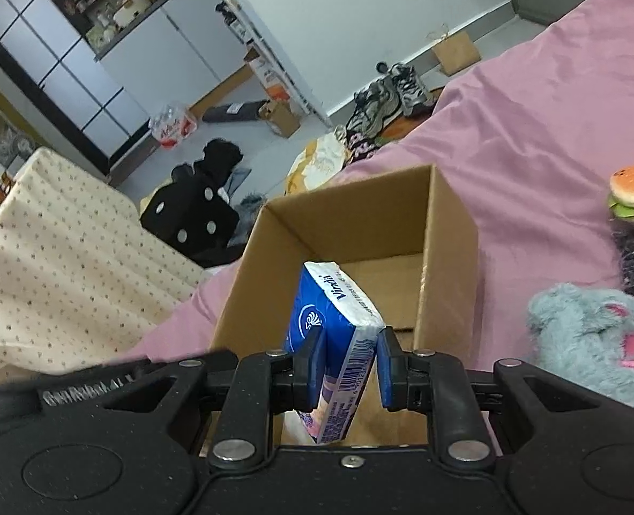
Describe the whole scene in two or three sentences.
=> A black gripper with blue fingertips is holding a blue and white Vinda pack at a brown cardboard box on pink fabric. A fluffy grey-blue toy lies to the right, and a cream cloth with a small pattern is on the left. In the background, shoes, bags and a dark pile with white spots sit on a grey floor.
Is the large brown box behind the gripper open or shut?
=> Open at the top
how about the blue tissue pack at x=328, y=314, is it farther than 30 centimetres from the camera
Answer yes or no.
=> No
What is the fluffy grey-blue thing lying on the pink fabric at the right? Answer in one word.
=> Plush
